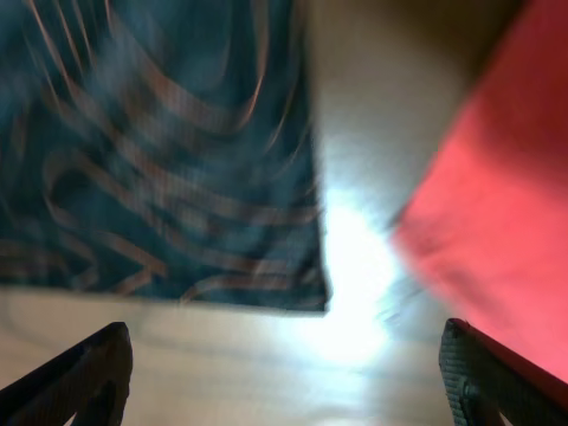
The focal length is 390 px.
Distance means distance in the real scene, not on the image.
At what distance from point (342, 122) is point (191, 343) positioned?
14.2 cm

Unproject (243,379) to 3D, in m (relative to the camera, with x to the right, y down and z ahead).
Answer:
(-0.022, 0.090, 0.207)

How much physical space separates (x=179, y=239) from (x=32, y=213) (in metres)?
0.08

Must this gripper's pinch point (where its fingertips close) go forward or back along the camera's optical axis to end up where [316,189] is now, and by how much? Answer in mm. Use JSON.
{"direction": "forward", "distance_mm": 56}

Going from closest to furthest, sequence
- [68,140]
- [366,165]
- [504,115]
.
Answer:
[504,115] < [366,165] < [68,140]

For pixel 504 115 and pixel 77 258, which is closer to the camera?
pixel 504 115

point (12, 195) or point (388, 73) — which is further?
point (12, 195)

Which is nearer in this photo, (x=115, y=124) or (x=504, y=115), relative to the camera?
(x=504, y=115)

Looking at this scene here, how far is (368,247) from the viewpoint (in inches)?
6.15

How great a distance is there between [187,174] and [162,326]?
0.09 meters

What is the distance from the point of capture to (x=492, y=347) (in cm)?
7.6

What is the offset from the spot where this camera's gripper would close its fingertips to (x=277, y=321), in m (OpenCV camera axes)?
(-0.003, 0.017, 0.089)

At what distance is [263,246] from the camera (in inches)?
6.64

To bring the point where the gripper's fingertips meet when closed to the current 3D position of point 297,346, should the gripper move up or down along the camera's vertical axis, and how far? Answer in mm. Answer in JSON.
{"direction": "down", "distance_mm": 31}

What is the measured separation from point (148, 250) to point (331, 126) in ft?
0.35

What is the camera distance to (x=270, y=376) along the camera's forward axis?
201 millimetres

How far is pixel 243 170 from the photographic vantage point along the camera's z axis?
0.510ft

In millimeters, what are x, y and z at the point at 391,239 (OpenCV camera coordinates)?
(42, 11, 152)

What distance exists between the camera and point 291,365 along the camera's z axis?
0.19 meters

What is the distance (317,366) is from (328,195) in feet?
0.30

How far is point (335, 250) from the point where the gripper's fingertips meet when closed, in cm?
7.2

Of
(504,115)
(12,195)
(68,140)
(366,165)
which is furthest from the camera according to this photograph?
(12,195)

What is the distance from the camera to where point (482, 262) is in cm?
14.3

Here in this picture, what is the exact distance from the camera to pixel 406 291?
0.16 meters

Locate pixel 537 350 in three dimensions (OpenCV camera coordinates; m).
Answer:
(0.098, 0.053, 0.148)

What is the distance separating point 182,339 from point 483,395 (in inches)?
6.51

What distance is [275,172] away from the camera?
15.2cm
